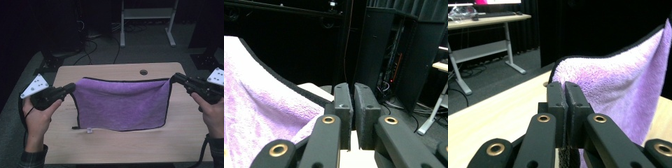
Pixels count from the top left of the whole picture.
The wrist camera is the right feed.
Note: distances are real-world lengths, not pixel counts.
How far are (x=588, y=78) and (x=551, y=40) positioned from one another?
5.533 ft

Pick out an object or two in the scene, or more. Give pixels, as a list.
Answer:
- towel [617, 84]

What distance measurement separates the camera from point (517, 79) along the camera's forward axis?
6.712 ft

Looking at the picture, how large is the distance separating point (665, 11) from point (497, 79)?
6.159 feet

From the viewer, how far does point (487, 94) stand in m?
1.74

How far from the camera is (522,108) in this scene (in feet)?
1.68

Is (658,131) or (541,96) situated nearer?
(658,131)

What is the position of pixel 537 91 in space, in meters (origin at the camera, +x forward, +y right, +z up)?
(0.602, -0.092, -0.029)

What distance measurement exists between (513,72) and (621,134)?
2282 millimetres

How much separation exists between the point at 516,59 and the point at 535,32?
0.70m

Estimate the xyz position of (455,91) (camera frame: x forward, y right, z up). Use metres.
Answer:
(1.779, -1.285, -0.091)

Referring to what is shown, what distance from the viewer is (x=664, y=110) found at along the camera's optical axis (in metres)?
0.53

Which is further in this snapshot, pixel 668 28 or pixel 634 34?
pixel 634 34

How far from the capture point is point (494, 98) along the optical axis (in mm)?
549

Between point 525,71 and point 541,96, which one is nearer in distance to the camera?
point 541,96

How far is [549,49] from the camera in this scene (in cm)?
179.6

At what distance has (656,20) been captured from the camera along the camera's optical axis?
1.04 metres

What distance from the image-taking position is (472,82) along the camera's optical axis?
6.418 ft
